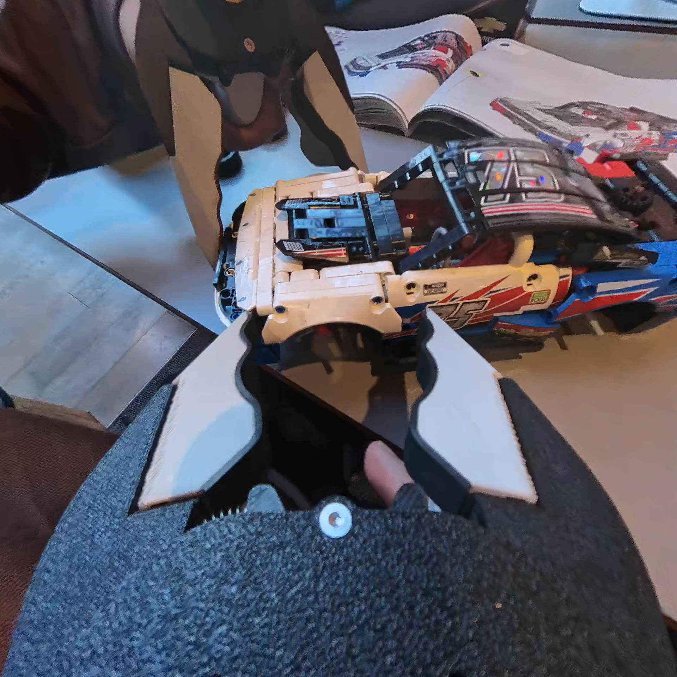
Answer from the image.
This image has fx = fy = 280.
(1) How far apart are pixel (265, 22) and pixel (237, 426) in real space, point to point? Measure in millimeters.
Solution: 217 millimetres.
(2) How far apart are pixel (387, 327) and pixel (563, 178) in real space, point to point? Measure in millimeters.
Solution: 123 millimetres.
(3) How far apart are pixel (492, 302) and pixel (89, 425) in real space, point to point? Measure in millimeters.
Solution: 1133 millimetres.
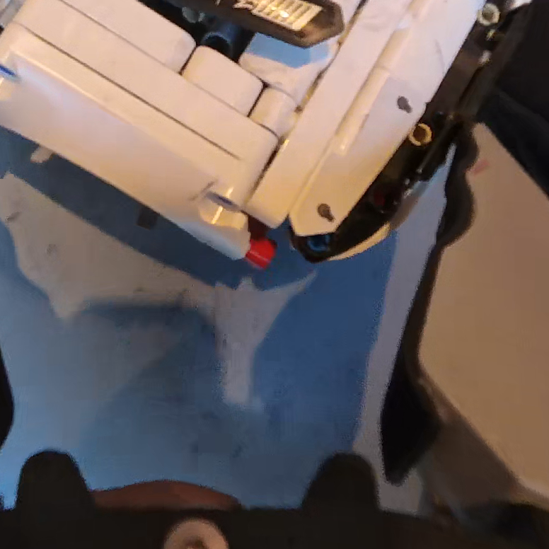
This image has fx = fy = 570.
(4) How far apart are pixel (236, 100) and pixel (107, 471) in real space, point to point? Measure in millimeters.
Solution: 124 millimetres.
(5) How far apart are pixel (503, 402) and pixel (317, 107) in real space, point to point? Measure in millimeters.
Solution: 64 millimetres.
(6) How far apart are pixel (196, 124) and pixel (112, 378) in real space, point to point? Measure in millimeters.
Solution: 98 millimetres.
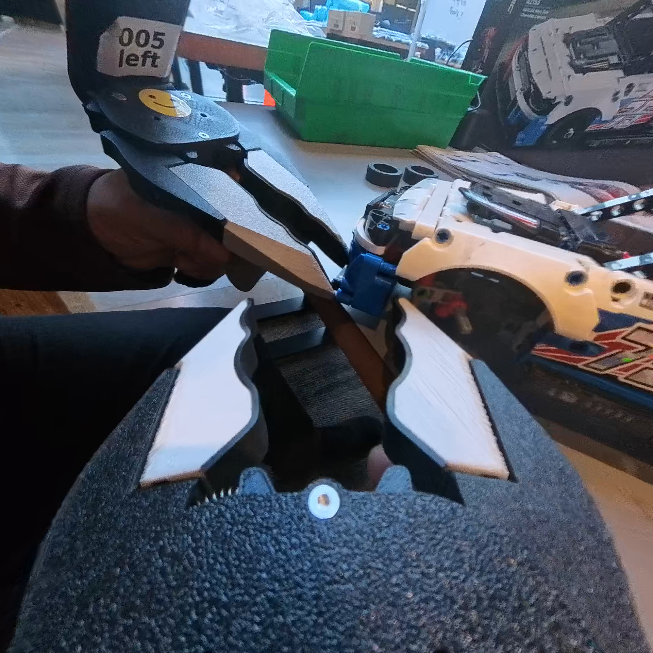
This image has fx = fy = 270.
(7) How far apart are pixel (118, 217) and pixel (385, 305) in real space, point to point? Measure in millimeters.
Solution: 173 millimetres.
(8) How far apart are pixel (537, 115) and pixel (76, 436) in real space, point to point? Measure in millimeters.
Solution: 755 millimetres.
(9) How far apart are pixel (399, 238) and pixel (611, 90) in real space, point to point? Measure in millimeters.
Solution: 529 millimetres.
